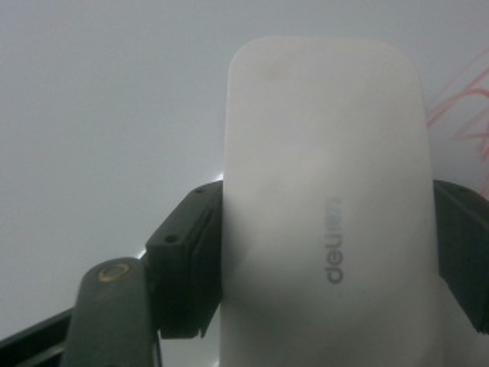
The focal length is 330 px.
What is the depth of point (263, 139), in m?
0.093
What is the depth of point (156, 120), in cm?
12.4
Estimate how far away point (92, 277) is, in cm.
6.4
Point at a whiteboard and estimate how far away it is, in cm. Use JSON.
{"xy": [100, 72], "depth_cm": 12.6}
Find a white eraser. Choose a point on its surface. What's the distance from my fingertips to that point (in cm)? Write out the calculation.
Where the fingertips would meet: at (326, 202), depth ≈ 11.2 cm
White eraser: at (330, 271), depth ≈ 8.6 cm
Forward = object depth − fingertip depth = 8.6 − 11.2 = -2.6 cm
Right of the fingertips ≈ -0.1 cm
Down from the fingertips ≈ 1.6 cm
Distance = √(forward² + right² + down²) = √((-2.6)² + (-0.1)² + 1.6²) = 3.1 cm
